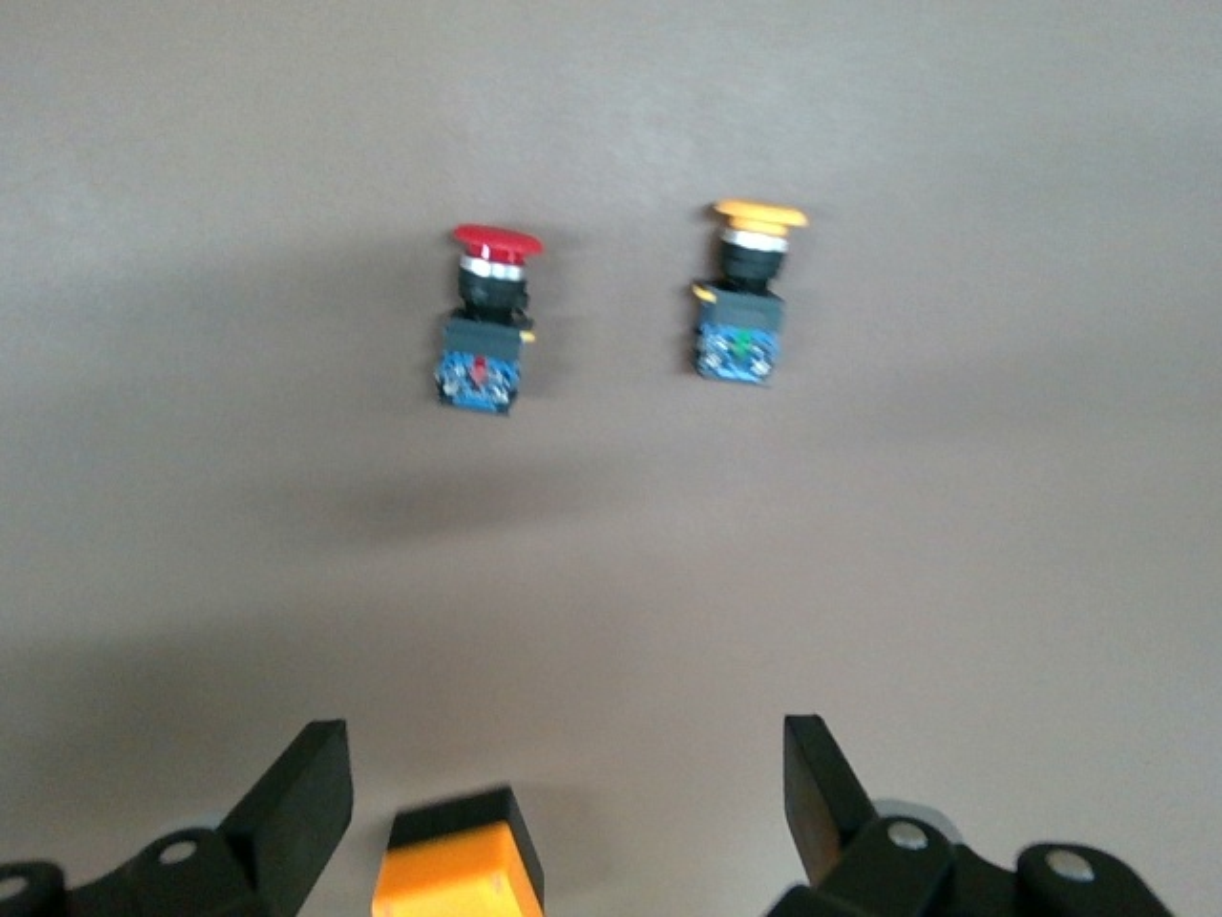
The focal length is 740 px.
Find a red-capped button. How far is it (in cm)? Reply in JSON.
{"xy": [489, 243], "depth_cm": 30.3}
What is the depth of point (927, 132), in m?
0.33
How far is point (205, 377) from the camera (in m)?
0.34
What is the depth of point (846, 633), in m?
0.41
